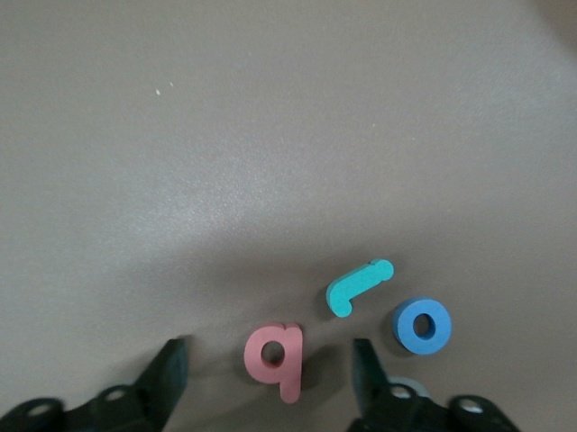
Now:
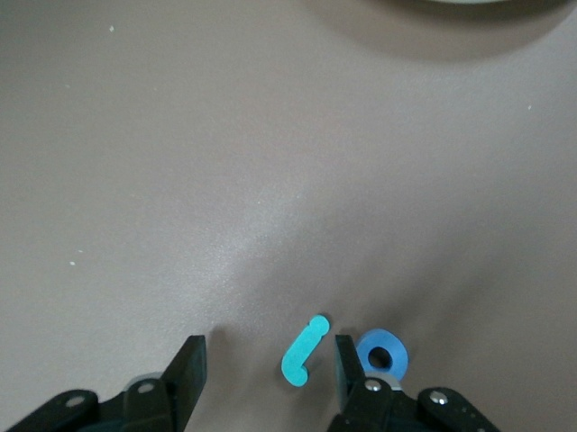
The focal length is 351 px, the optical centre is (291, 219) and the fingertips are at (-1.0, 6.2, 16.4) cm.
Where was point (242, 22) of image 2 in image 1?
out of view
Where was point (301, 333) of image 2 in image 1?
[363, 269]
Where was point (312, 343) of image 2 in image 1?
[369, 283]
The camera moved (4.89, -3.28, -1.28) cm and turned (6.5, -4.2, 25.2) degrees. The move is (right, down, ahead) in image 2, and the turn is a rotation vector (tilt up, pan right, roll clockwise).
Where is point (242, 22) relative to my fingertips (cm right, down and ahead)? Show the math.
Match in image 1: out of view, so can't triangulate
Estimated depth ≈ 20.0 cm
Right of the camera ≈ -2.8 cm
Down from the camera ≈ -11.4 cm
Offset = (right, down, depth) − fingertips = (-2.8, -11.4, 20.0) − (-1.0, 6.2, 16.4) = (-1.8, -17.6, 3.6) cm
Between the fingers? no
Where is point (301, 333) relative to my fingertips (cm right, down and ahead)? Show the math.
Match in image 1: (363, 269)
Lens distortion: small
With the camera's turn undone = (363, 269) rotated by (-6.5, 4.2, -25.2) degrees = (415, 268)
Shift in x = 415 − 301 = 114 px
Pixels from centre = 415 − 291 = 124 px
Depth = (focal length × move right − pixels from centre × move ahead) ÷ shift = (351 × 4.89 − 124 × (-1.28)) ÷ 114 = (1716.39 − (-158.72)) ÷ 114 = 1875.11 ÷ 114 = 16.4 cm
Right of the camera = (x − centre x) × depth ÷ focal length = (301 − 291) × 16.4 ÷ 351 = 0.5 cm
Down from the camera = (y − centre y) × depth ÷ focal length = (333 − 219) × 16.4 ÷ 351 = 5.3 cm
Offset = (right, down, depth) − fingertips = (0.5, 5.3, 16.4) − (-1.0, 6.2, 16.4) = (1.5, -0.9, 0.0) cm
Between the fingers? yes
